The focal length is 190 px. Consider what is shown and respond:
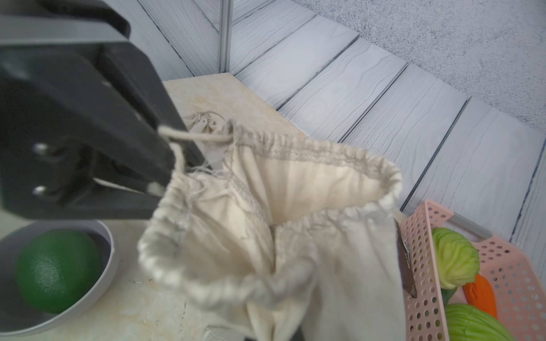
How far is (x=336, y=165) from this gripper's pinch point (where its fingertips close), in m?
0.070

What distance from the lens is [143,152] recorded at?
6.8 centimetres

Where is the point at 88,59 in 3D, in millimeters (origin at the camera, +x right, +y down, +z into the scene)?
(-58, -37, 61)

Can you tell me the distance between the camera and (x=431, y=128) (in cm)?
45.4

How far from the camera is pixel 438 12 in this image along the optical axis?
446mm

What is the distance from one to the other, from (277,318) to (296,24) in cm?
72.7

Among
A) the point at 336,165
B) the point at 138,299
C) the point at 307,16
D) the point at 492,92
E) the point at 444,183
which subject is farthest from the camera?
the point at 307,16

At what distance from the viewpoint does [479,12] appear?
401 millimetres

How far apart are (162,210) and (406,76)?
0.656 meters

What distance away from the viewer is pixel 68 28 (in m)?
0.060

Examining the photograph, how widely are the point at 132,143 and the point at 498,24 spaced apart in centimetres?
68.1

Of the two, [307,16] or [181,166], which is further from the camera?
[307,16]

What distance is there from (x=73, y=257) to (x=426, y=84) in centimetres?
74.0

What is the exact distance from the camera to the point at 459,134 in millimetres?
435

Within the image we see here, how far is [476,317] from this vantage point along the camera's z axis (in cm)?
26.6

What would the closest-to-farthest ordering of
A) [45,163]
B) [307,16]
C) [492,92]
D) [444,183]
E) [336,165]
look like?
[45,163] → [336,165] → [444,183] → [492,92] → [307,16]

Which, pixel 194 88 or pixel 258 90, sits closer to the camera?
pixel 194 88

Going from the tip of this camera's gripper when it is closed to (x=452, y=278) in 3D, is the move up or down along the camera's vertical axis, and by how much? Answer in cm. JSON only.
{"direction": "down", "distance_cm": 9.6}

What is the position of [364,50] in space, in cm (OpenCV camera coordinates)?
(28.7, -37.3, 58.0)

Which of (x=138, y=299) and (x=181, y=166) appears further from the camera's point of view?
(x=138, y=299)

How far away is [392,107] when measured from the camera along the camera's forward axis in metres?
0.486

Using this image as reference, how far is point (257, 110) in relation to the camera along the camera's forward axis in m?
0.574

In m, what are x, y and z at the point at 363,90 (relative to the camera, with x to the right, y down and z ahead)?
(0.244, -0.224, 0.499)

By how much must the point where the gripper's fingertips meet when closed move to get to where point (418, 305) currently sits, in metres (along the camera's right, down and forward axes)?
(0.230, 0.128, 0.202)

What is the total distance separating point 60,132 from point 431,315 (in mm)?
403

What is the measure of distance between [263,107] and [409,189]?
0.445 metres

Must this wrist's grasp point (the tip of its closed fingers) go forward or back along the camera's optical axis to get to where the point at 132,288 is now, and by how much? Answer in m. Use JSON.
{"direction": "forward", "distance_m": 0.154}
